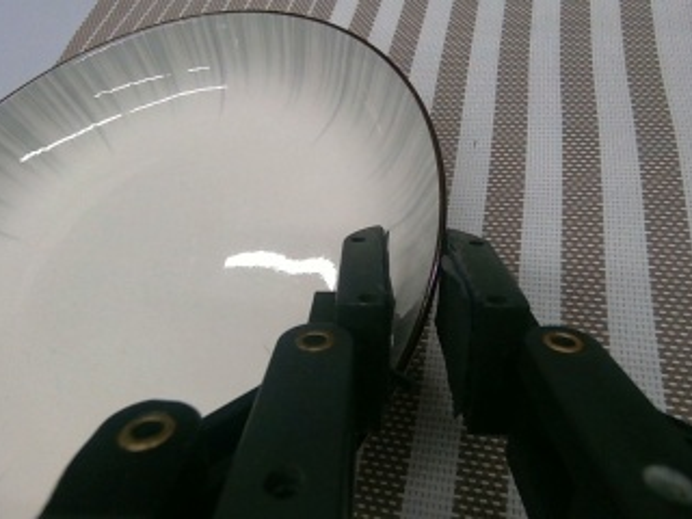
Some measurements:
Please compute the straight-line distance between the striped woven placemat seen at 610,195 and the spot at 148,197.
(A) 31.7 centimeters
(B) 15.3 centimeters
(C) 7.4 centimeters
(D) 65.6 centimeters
B
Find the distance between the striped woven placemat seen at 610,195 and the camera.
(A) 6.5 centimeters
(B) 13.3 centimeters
B
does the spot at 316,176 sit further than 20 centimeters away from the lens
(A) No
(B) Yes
A
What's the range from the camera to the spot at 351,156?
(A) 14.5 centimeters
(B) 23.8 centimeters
A
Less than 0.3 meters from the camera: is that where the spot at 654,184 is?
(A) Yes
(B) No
A
